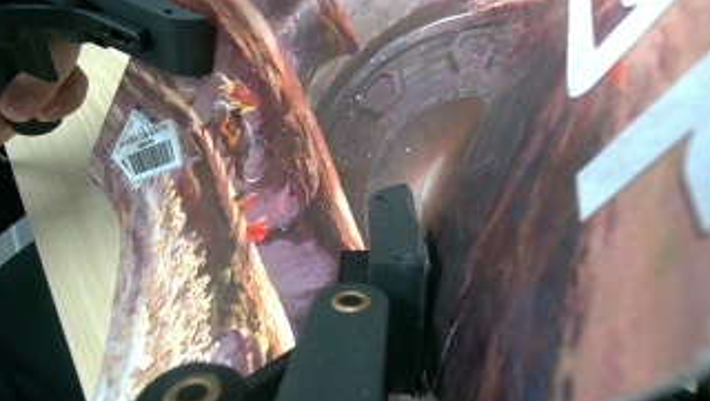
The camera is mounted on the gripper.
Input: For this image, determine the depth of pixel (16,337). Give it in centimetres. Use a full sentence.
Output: The range from the camera to pixel (16,337) is 32.8 cm.
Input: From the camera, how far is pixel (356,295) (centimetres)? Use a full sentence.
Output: Measured from the camera, pixel (356,295) is 7.1 cm away.
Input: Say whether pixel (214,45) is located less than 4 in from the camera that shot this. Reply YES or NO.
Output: NO
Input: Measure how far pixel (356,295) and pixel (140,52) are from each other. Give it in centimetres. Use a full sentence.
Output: The actual distance between pixel (356,295) and pixel (140,52) is close to 13.7 cm.
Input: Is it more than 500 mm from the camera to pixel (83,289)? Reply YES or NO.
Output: NO
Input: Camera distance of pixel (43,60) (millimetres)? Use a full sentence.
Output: The distance from the camera to pixel (43,60) is 189 mm.
